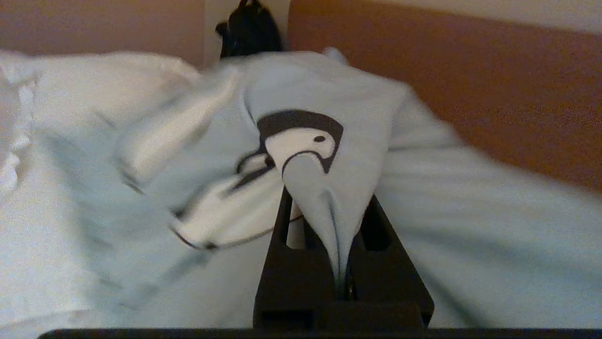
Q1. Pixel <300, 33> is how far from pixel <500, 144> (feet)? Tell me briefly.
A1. Roughly 3.2 ft.

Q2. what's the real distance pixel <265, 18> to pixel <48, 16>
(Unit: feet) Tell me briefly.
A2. About 3.5 ft apart.

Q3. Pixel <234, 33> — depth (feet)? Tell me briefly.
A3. Roughly 4.9 ft from the viewpoint.

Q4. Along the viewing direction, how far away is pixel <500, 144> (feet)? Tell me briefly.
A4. Depth: 1.7 ft.

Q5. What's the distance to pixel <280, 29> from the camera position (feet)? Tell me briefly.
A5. I'd say 4.9 ft.

